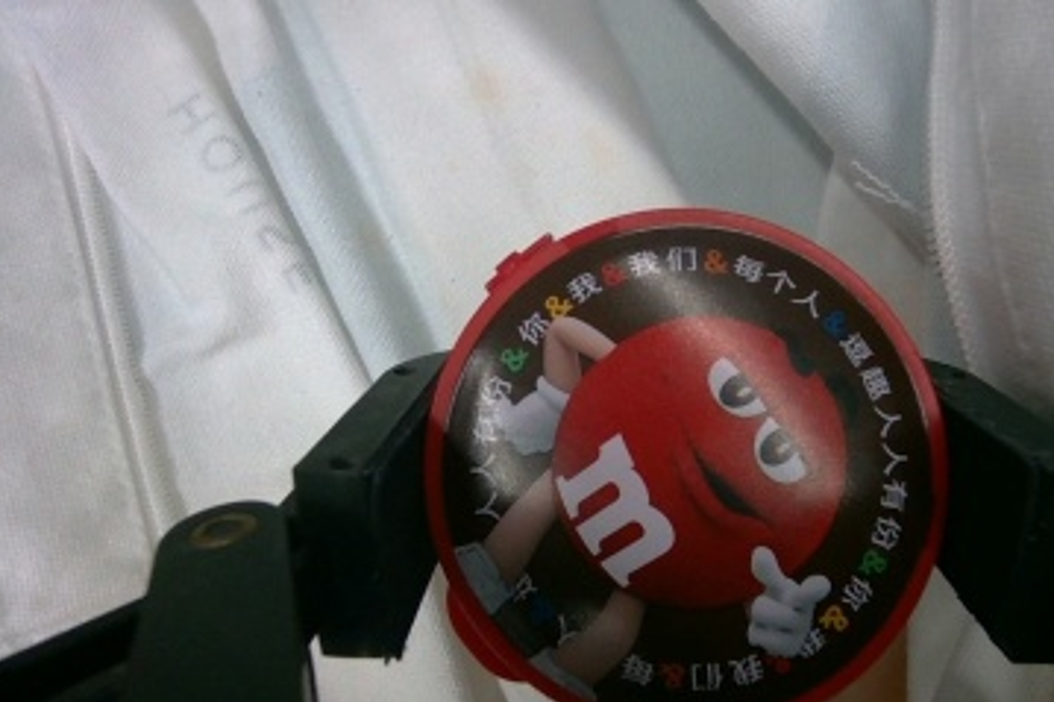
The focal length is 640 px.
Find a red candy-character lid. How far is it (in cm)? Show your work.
Location: (688, 456)
Opposite edges: (430, 455), (943, 455)
Size in the image = 943 − 430 = 513 px
Physical size ≈ 5.6 cm
Distance = focal length × physical size / size in the image = 640 × 5.6 / 513 = 7.0 cm
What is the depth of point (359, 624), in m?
0.065
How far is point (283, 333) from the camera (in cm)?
14.2
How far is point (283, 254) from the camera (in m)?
0.142
